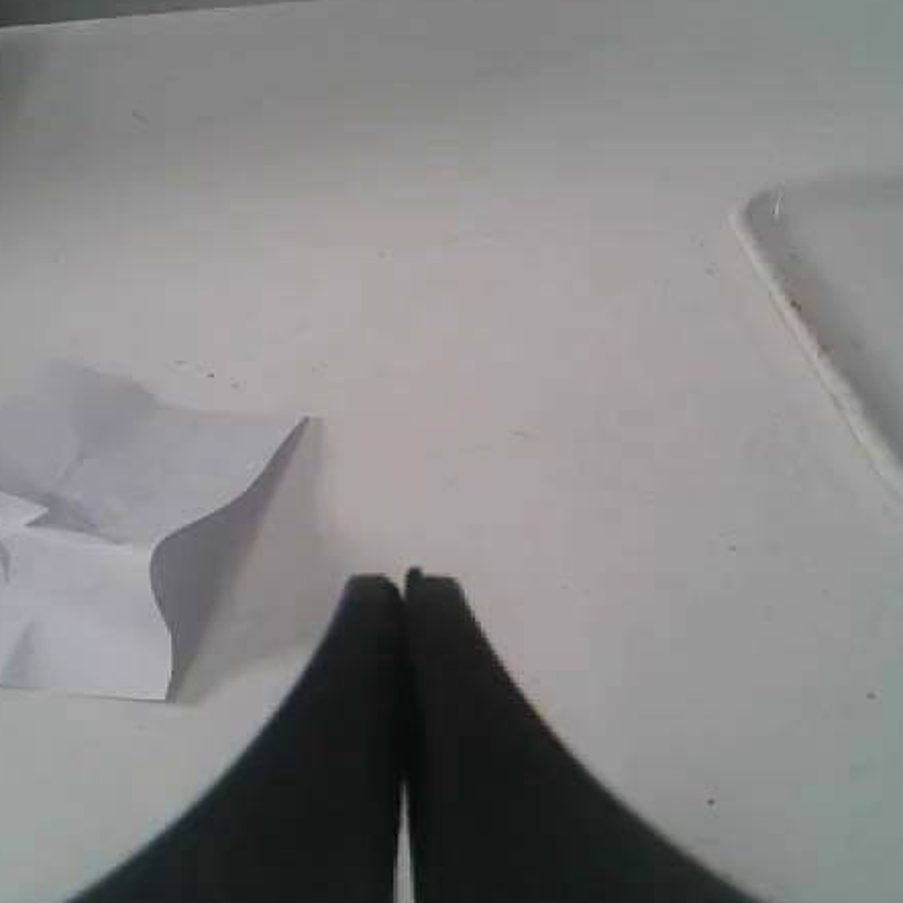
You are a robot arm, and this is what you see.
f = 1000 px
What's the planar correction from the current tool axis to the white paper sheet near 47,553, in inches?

4.0 inches to the left, 3.1 inches down

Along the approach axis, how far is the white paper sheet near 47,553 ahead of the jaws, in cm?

16.0 centimeters

